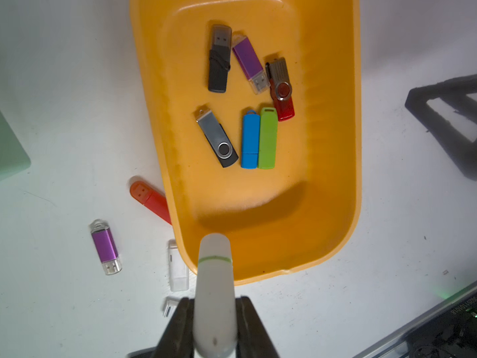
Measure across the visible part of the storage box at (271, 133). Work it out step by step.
Physical span ≈ 16.9 cm
Opposite edges: (153, 135), (361, 133)
Span in the image = √((361 - 153)² + (135 - 133)²) = 208 px
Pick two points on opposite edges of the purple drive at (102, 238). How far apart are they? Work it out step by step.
Physical span ≈ 5.7 cm
Opposite edges: (96, 219), (115, 273)
Span in the image = √((115 - 96)² + (273 - 219)²) = 57 px
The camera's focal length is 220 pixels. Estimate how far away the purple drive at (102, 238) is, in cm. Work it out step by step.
Depth = focal length · physical span / span in the image = 220 · 5.7 / 57 = 22.0 cm
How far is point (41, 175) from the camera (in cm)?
20.9
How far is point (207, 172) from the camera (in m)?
0.23
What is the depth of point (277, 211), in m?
0.26
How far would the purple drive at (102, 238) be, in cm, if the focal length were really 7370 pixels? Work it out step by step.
Depth = focal length · physical span / span in the image = 7370 · 5.7 / 57 = 737.0 cm
